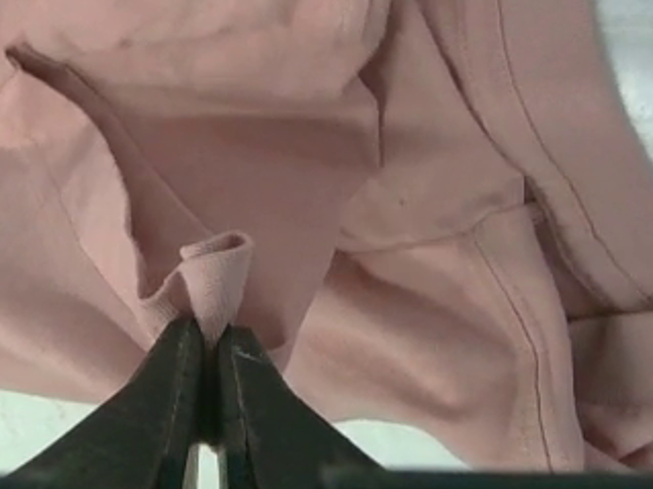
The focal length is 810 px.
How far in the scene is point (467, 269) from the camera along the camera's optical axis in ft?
0.733

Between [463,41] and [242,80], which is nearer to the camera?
[463,41]

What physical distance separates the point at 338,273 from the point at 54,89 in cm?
11.2

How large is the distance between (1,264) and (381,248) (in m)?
0.169

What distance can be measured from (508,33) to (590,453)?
111 mm

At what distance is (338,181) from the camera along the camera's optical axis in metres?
0.228

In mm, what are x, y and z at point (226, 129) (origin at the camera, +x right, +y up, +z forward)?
(-30, 34, 240)

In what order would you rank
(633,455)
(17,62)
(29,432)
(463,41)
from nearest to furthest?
(463,41), (633,455), (17,62), (29,432)

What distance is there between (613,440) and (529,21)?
11.0 cm

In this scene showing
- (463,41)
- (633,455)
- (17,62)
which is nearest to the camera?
(463,41)

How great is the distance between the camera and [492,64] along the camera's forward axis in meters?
0.199

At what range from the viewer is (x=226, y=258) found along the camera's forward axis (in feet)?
0.448

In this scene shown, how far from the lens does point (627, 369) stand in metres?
0.215

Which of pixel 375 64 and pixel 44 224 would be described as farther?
pixel 44 224

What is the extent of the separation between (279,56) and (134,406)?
0.143 meters

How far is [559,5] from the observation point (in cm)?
18.6

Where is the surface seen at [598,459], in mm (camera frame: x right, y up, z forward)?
(71, -56, 221)

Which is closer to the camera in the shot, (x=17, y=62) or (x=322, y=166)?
(x=322, y=166)

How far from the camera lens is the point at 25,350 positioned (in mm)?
328

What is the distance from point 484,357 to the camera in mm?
229

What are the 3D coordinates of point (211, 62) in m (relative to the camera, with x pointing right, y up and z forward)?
(-0.033, 0.053, 0.230)

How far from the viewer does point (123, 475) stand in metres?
0.076

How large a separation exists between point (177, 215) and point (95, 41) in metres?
0.061
